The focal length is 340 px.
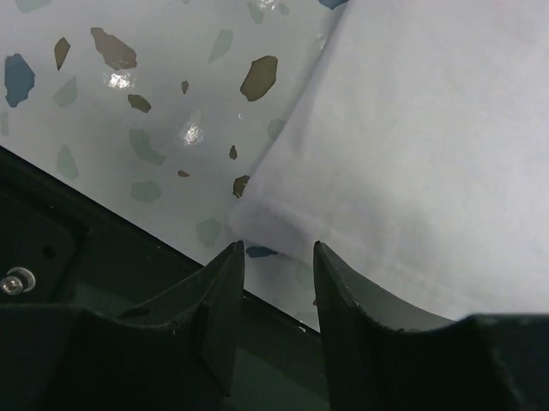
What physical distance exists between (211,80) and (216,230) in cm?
6.9

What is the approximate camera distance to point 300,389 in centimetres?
19.1

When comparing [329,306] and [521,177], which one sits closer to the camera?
[329,306]

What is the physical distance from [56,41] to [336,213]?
0.142 metres

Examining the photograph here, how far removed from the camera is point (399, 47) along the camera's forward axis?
0.141 metres

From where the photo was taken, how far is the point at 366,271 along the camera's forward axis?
0.173 metres

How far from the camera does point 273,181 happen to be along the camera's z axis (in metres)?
0.158

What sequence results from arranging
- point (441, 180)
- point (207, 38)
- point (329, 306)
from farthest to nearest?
point (441, 180), point (207, 38), point (329, 306)

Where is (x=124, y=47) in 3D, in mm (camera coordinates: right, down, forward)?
(-65, -68, 139)

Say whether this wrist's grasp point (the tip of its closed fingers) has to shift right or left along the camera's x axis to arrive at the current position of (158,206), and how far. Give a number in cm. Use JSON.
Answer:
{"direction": "left", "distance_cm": 5.7}

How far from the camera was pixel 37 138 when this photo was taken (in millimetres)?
149

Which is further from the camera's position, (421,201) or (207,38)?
(421,201)

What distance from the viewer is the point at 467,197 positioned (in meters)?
0.162

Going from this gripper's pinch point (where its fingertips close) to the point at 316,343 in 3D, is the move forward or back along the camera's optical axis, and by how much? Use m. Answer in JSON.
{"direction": "forward", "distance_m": 0.035}

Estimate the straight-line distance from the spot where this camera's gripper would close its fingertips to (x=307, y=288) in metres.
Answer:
0.038

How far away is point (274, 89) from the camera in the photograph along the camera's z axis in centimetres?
14.6

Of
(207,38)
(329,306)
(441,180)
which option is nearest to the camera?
(329,306)

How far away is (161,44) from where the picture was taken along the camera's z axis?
139mm

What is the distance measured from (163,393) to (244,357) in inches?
5.32

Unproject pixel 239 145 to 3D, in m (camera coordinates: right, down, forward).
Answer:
(-0.019, -0.029, 0.153)

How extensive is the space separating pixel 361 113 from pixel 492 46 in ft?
0.200

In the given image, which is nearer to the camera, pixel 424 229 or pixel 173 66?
pixel 173 66

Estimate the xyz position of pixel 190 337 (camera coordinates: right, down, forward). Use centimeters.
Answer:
(-1.7, 2.4, 6.3)

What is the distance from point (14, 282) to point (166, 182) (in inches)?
3.45

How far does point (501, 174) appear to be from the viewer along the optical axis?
15.9 cm

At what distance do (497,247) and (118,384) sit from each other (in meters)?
0.183

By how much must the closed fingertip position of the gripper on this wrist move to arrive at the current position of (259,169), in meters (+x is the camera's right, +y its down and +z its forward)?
(-0.009, -0.037, 0.007)
